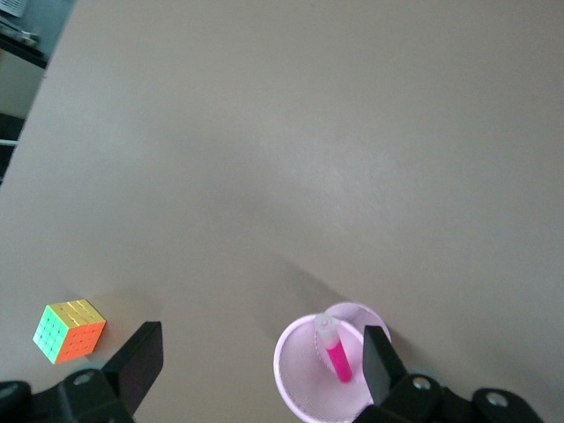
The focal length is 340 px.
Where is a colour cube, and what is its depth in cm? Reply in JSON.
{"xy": [70, 330], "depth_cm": 46.5}
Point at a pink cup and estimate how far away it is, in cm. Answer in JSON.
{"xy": [284, 371], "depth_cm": 29.6}
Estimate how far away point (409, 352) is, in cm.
33.6
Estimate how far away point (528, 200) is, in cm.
30.4
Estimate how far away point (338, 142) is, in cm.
38.2
